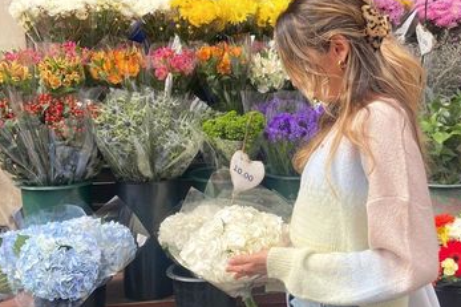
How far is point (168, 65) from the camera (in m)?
2.680
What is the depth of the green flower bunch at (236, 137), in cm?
235.5
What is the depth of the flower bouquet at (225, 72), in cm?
280.9
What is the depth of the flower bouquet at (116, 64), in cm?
260.5
